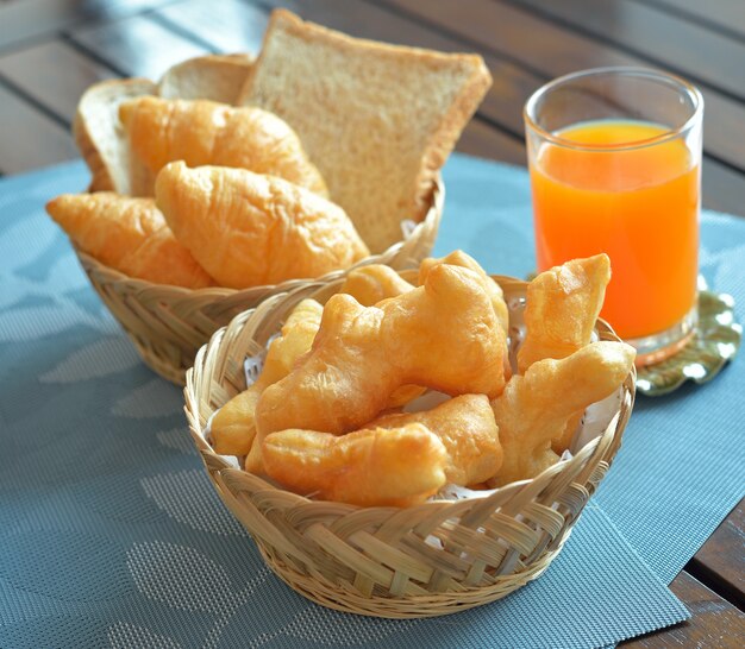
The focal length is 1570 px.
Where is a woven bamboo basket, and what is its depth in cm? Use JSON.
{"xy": [392, 536], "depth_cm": 55.6}
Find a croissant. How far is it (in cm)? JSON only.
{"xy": [254, 226], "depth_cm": 69.2}
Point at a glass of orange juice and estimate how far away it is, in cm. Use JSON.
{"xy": [623, 194], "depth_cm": 67.6}
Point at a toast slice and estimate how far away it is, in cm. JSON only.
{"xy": [367, 114], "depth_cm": 81.0}
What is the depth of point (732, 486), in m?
0.64
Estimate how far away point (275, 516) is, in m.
0.57
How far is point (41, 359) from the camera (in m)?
0.78
